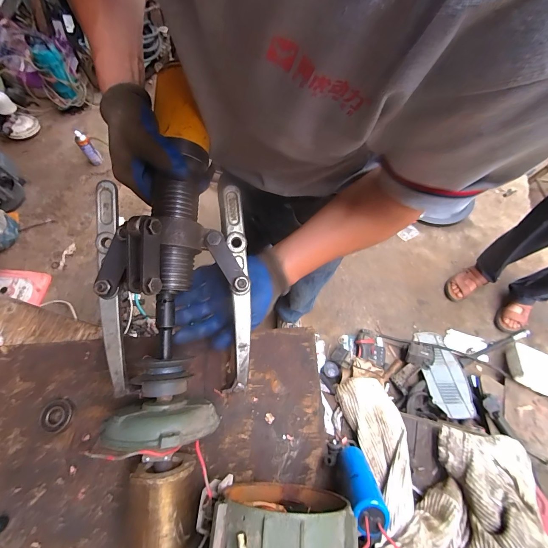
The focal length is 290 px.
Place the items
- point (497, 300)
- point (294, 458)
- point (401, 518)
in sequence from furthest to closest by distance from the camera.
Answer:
1. point (497, 300)
2. point (294, 458)
3. point (401, 518)

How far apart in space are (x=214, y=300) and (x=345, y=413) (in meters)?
0.234

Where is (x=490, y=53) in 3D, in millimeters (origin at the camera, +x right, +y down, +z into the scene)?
(106, -108, 145)

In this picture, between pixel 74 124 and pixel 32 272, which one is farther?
pixel 74 124

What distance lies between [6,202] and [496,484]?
1881 millimetres

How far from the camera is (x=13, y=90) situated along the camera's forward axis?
1691mm

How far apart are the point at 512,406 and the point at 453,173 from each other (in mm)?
1300

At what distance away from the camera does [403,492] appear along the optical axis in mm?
330

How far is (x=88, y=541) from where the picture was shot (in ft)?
1.082

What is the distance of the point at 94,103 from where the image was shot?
1700mm

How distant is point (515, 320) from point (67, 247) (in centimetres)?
203.0

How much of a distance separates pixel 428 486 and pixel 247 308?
0.303 m

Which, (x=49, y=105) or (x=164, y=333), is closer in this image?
(x=164, y=333)

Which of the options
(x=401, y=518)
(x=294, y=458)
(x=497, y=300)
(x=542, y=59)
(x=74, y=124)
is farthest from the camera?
(x=74, y=124)

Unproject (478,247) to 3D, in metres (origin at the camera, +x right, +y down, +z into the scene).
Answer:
(1.013, -0.129, 1.455)

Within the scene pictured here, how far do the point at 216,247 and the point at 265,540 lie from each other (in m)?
0.275

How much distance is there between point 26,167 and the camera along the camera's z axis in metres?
1.530

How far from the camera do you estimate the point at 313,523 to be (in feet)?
0.756

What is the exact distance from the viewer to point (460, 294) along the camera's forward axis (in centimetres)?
132.5

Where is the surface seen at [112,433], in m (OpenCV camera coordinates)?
(-0.155, 0.153, 0.282)

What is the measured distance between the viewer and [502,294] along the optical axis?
136.4cm

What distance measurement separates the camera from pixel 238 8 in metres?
0.203

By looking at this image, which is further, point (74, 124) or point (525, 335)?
point (74, 124)
